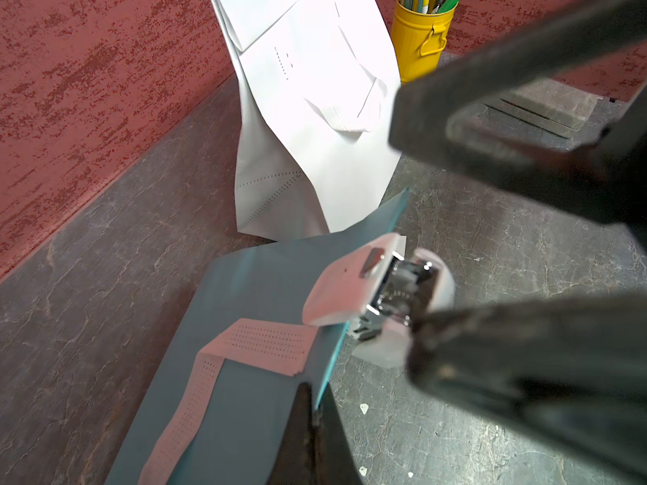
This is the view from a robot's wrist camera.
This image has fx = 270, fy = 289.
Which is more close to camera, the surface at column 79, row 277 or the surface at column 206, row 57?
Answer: The surface at column 79, row 277
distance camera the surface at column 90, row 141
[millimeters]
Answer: Roughly 394 millimetres
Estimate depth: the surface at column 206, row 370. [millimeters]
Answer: Roughly 175 millimetres
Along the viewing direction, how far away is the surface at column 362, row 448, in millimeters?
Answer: Roughly 268 millimetres
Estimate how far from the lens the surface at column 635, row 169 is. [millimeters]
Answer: Roughly 75 millimetres
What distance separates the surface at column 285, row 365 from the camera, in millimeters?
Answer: Roughly 128 millimetres
